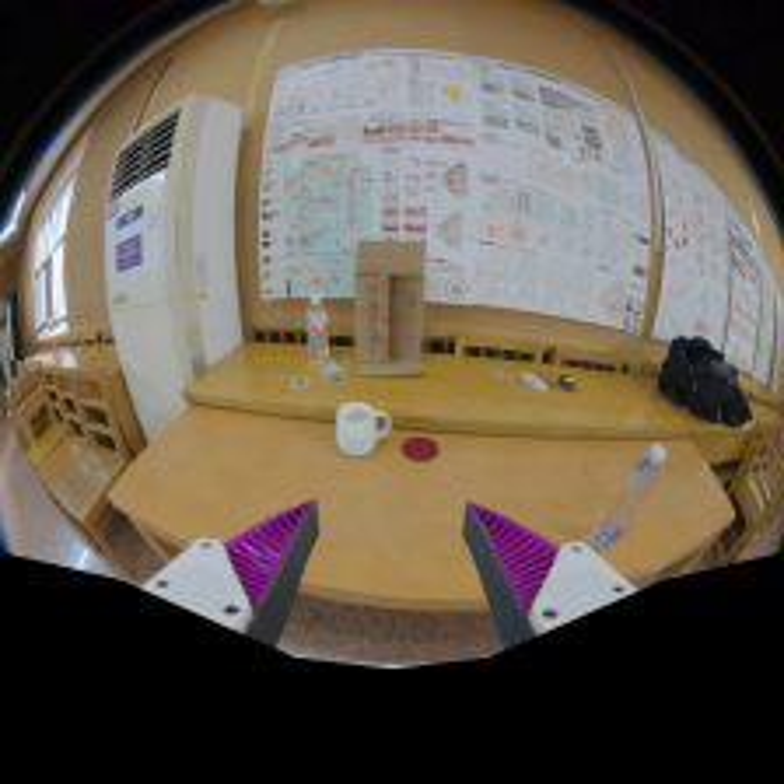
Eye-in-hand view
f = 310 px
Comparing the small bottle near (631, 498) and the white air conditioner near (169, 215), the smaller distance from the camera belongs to the small bottle.
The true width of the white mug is 112 mm.
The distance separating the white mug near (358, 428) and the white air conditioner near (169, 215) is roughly 886 mm.
